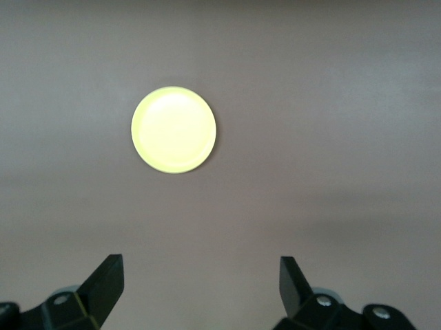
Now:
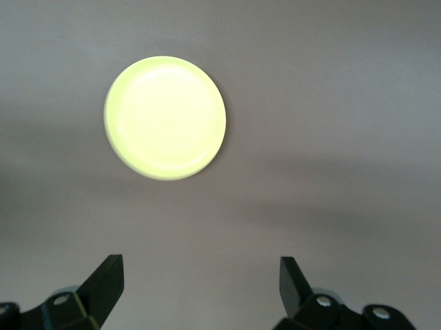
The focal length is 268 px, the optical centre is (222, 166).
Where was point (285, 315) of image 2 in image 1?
on the gripper
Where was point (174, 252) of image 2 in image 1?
[191, 231]
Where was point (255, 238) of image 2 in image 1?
[250, 211]
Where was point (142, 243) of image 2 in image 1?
[165, 227]
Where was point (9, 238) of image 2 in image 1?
[64, 237]
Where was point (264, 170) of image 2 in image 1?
[249, 157]
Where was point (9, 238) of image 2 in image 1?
[64, 238]
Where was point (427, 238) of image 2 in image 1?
[379, 193]
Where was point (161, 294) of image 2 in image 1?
[184, 268]
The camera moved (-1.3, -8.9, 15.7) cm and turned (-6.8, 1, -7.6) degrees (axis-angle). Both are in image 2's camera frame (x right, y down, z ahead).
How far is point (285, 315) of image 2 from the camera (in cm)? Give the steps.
Same point in image 1: it moves with the camera, so can't triangulate
Depth by eye ≈ 49.2 cm
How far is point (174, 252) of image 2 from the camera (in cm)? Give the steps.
Same point in image 1: (191, 231)
Lens distortion: small
Without the rotation = (191, 231) rotated by (6.8, -1, 7.6) degrees = (181, 193)
Disparity in y = 193 - 252 = -59 px
Pixels from centre = 193 - 166 = 27 px
Depth = (focal length · move down - pixels from centre · move ahead) / disparity = (268 · (-8.9) - 27 · 15.7) / (-59) = (-2385.2 - 423.9) / (-59) = -2809.1 / (-59) = 47.6 cm
